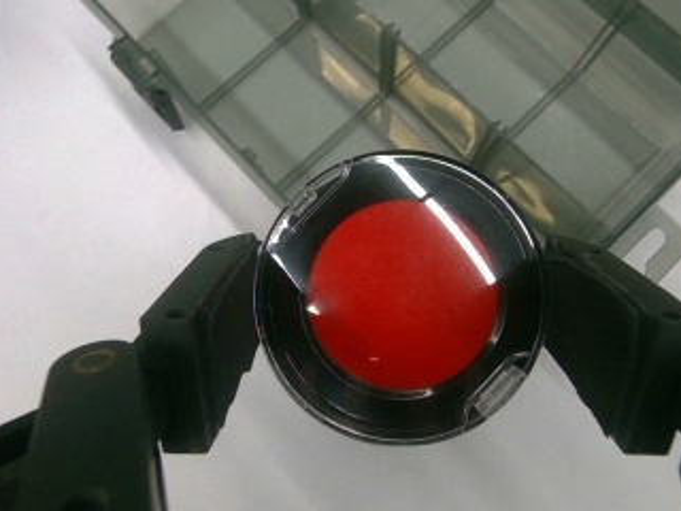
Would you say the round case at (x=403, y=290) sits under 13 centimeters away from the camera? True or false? true
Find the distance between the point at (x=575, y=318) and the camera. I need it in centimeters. 8.5 centimeters
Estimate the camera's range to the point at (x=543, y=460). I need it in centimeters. 16.4 centimeters
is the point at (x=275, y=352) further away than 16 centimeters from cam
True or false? false
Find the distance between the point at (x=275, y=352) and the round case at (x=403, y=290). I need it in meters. 0.029 meters
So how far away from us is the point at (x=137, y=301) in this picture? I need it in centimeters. 18.5 centimeters
